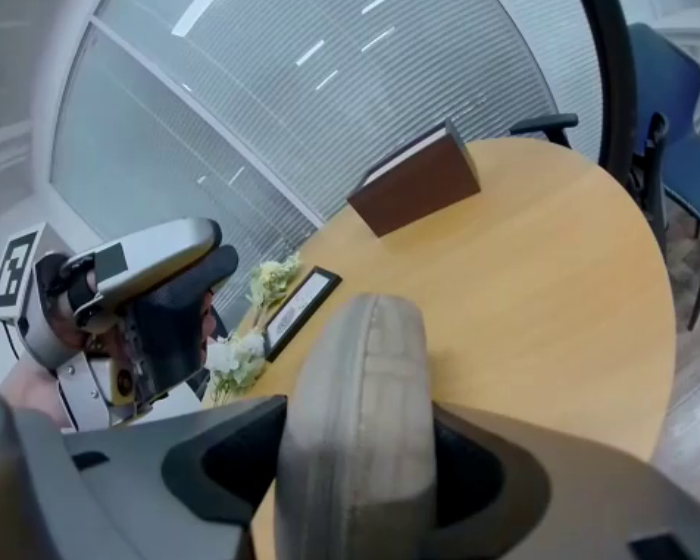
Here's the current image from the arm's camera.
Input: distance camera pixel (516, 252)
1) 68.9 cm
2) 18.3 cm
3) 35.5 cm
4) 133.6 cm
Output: 2) 18.3 cm
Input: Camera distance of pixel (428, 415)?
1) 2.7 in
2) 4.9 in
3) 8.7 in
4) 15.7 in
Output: 1) 2.7 in
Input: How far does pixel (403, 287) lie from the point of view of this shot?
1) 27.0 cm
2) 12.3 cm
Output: 1) 27.0 cm
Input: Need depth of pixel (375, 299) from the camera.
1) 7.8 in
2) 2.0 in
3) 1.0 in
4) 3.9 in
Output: 4) 3.9 in
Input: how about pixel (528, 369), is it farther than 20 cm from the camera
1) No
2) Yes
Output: 1) No
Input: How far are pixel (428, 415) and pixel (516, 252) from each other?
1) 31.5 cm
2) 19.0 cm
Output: 2) 19.0 cm
